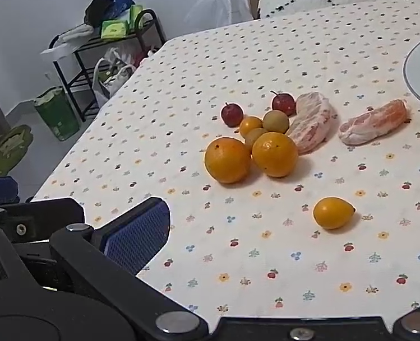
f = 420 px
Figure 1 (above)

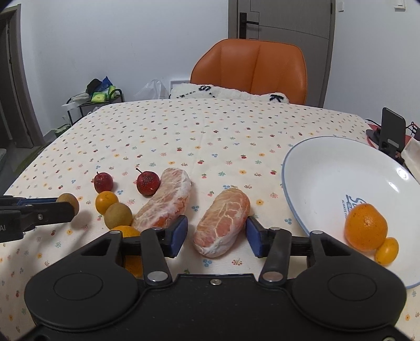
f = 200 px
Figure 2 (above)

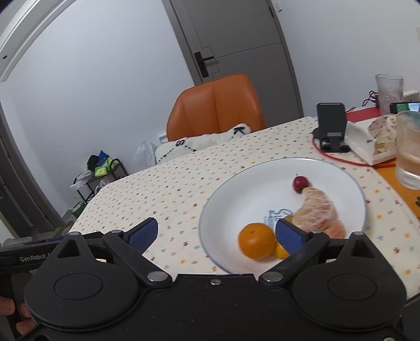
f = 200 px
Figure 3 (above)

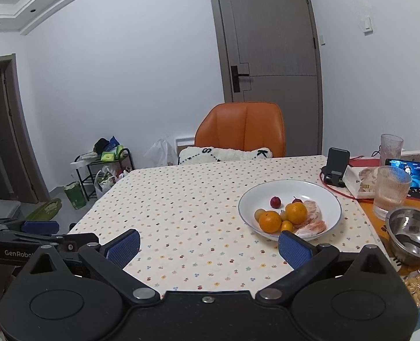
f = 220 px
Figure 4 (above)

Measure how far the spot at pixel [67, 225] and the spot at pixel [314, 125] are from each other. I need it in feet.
8.4
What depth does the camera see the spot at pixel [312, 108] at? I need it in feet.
5.7
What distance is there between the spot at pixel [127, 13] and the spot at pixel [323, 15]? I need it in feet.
5.6
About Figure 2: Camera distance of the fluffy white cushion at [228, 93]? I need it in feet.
2.2
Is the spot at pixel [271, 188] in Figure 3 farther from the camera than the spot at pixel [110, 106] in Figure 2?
No
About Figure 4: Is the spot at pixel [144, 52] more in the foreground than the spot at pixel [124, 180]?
No
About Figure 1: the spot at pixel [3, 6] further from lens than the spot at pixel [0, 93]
No
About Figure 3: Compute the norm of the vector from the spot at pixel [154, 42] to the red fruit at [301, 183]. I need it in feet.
5.6
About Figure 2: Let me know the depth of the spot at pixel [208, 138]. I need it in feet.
0.9
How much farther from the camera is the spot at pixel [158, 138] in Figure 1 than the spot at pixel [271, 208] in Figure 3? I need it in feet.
0.7
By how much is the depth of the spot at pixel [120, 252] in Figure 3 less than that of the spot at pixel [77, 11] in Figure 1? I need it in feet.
6.9
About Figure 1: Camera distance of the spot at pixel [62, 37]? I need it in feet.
6.9
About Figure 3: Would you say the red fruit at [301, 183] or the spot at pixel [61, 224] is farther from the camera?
spot at pixel [61, 224]
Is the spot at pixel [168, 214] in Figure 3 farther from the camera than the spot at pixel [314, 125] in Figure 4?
No
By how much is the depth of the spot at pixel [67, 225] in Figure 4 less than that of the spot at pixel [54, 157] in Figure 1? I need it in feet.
1.5
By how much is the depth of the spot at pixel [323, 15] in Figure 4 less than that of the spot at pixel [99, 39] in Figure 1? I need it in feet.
2.6
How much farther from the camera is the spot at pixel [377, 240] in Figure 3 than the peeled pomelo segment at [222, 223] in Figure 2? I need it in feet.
0.1
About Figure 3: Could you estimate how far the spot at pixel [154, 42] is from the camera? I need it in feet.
4.4
